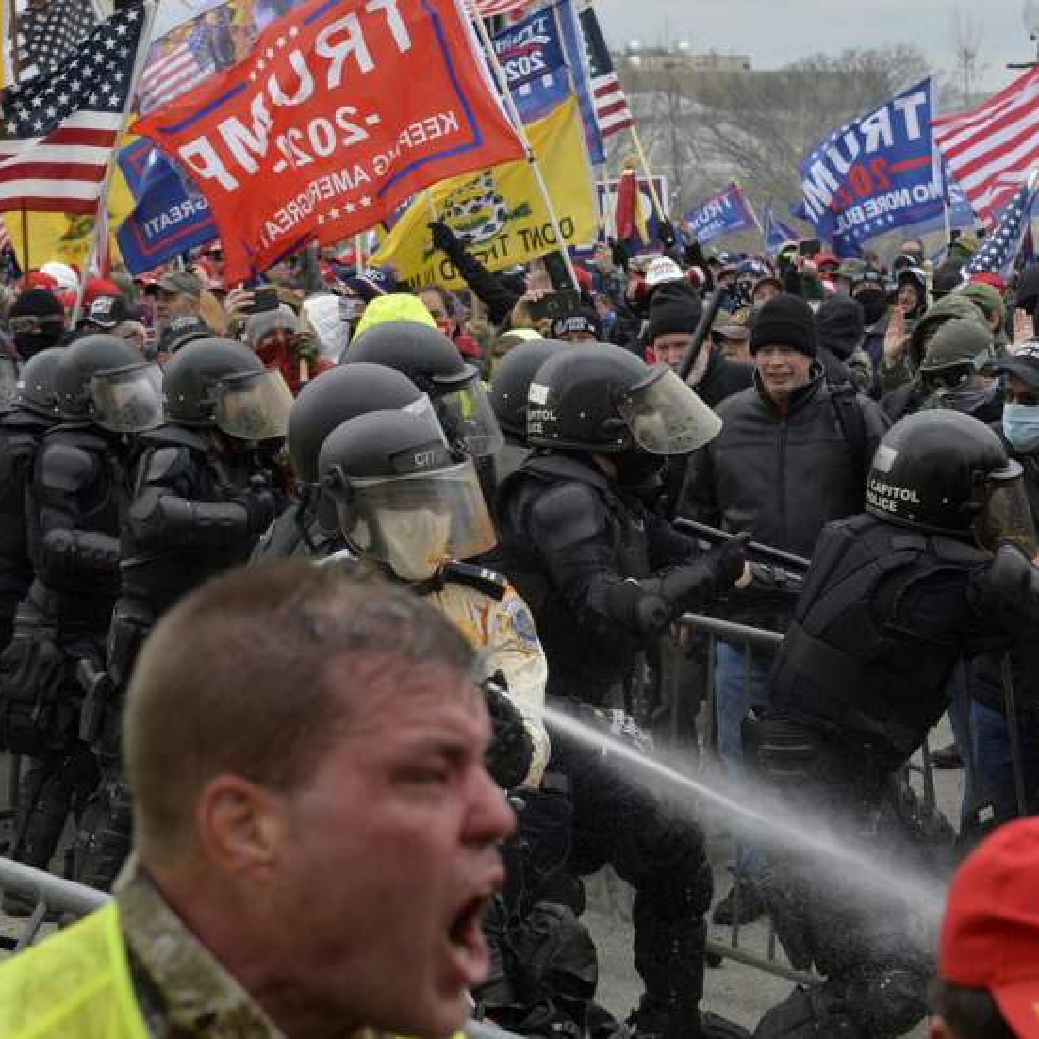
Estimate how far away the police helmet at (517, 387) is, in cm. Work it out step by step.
Edges: (555, 339), (508, 441)
Real size: about 39.7 cm
Size in pixels = sqrt((555 - 508)^2 + (441 - 339)^2) = 112 px
Focal length: about 2150 px
Distance from the camera = focal length * real size / size in pixels = 2150 * 39.7 / 112 = 762.1 cm
